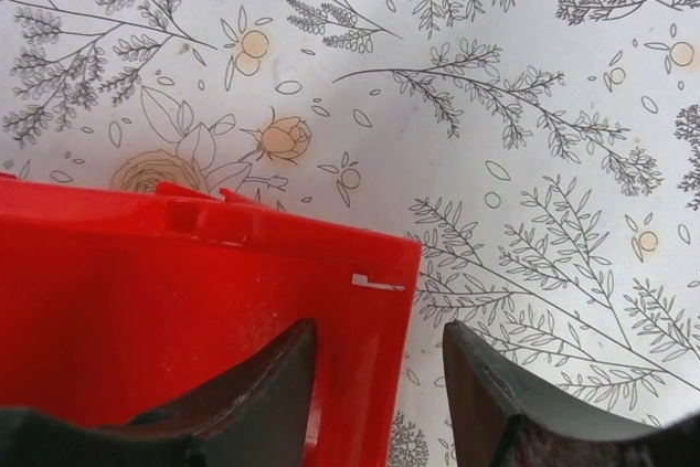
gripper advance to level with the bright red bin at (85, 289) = 2.6 centimeters
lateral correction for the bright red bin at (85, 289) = 10.9 centimeters left
